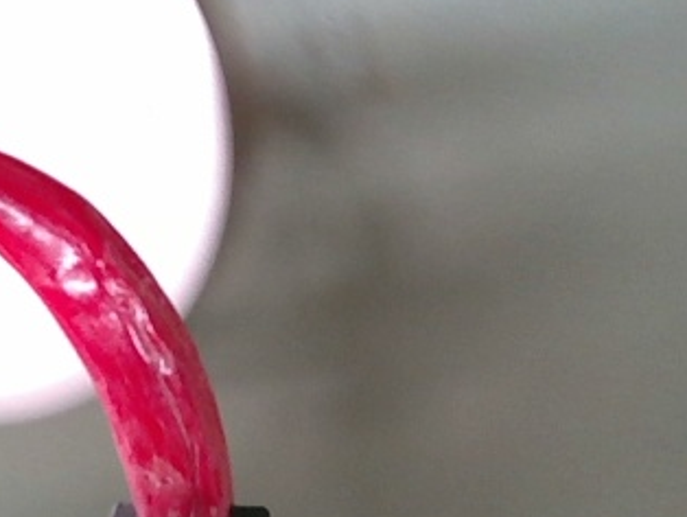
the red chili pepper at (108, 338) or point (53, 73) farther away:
point (53, 73)
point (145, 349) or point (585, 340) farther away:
point (585, 340)
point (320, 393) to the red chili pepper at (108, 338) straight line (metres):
0.168
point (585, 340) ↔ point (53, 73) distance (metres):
0.193
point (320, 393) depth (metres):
0.299
